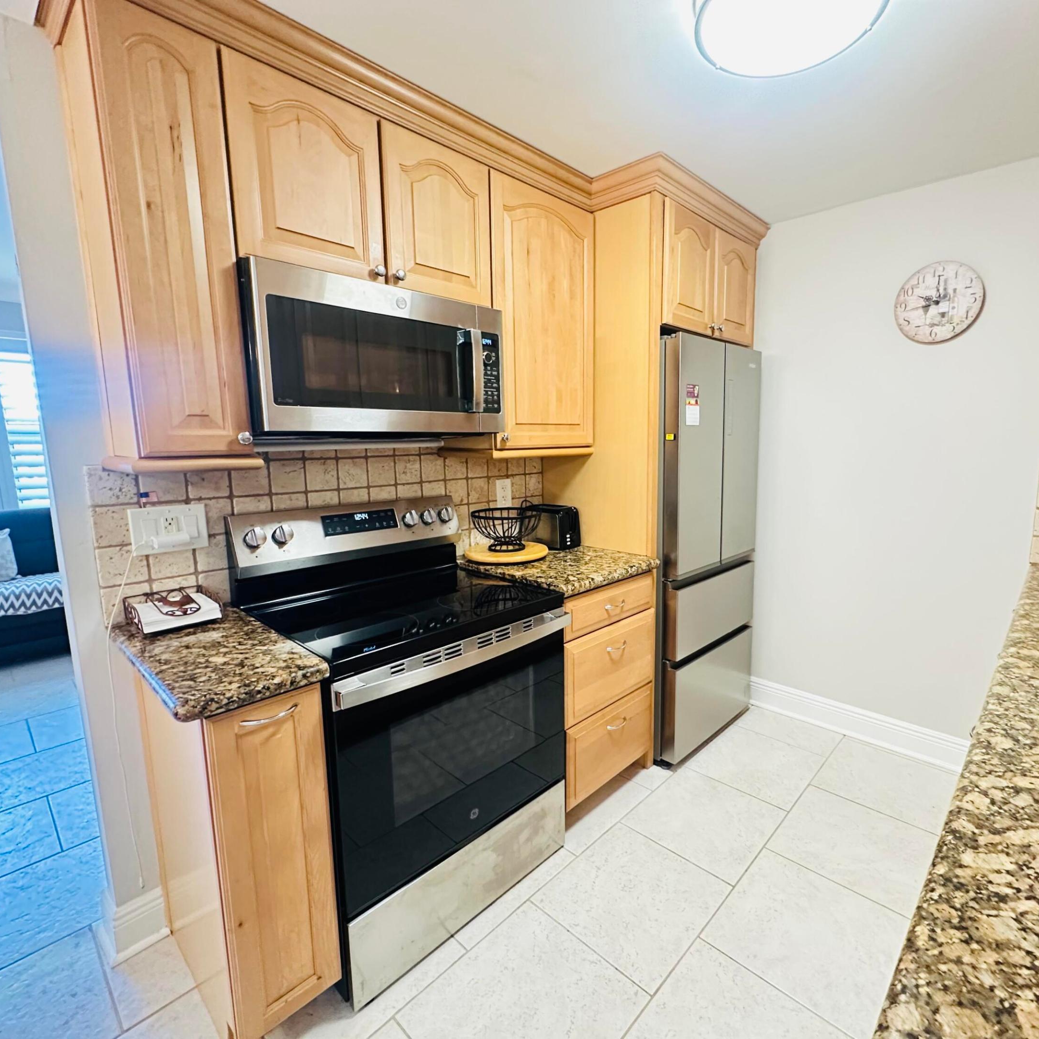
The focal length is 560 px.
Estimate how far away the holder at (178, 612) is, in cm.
147.4
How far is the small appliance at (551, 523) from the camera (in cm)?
251.0
